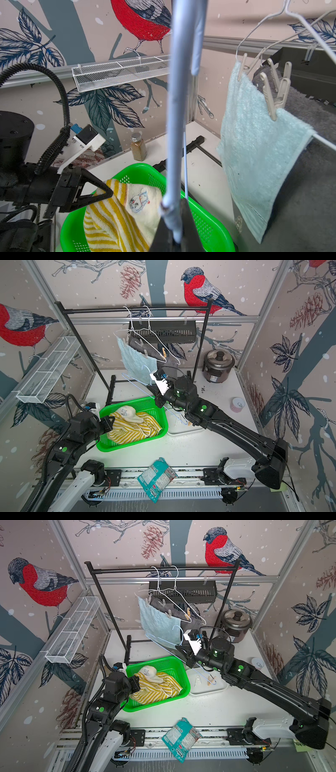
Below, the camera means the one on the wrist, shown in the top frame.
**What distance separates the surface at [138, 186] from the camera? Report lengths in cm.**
Roughly 34.8 cm.

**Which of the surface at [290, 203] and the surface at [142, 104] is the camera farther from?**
My answer is the surface at [142, 104].

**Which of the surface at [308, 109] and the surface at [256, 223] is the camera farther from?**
That's the surface at [256, 223].

